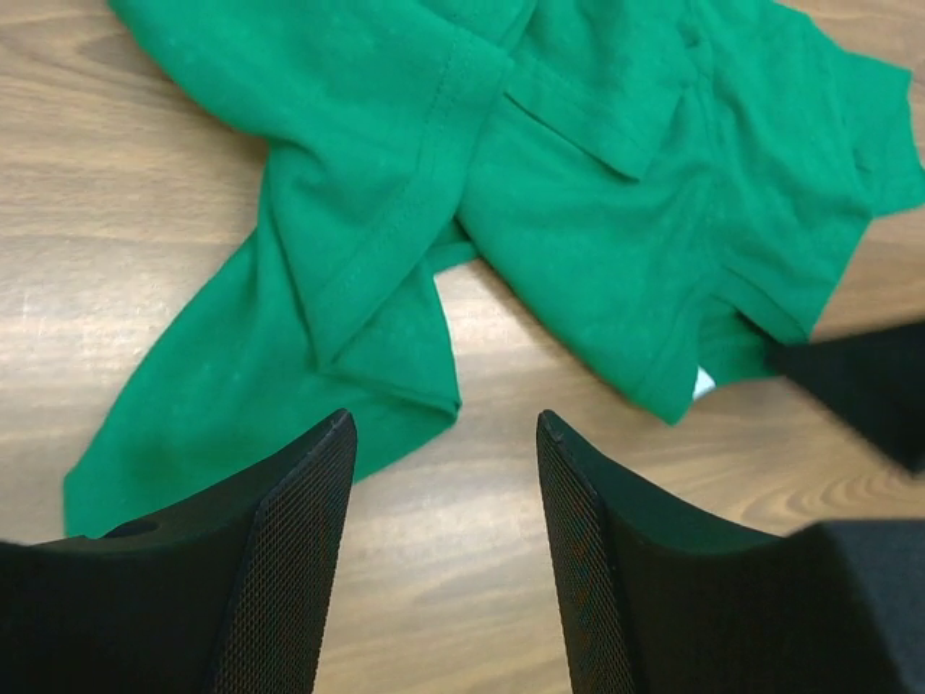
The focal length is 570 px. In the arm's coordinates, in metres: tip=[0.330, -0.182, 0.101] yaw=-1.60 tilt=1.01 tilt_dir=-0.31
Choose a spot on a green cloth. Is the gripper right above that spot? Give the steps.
Green cloth: pixel (672, 169)
Spot straight below the gripper: (369, 416)
Offset right in the image ≈ 0.138 m
Offset up in the image ≈ 0.113 m
Image right, in the arm's axes = (cos(yaw), sin(yaw)) = (cos(-1.60), sin(-1.60)) = (-0.029, -1.000)
Image up, in the arm's axes = (-sin(yaw), cos(yaw)) = (1.000, -0.029)
Move = offset right × image right + offset up × image up = 0.138 × (-0.029, -1.000) + 0.113 × (1.000, -0.029) = (0.109, -0.141) m
Target = tip + move = (0.330, -0.182) + (0.109, -0.141) = (0.439, -0.323) m
Distance to move = √(0.109² + (-0.141)²) = 0.178 m
Lined up (within 0.02 m)? 0.178 ≥ 0.02, so no
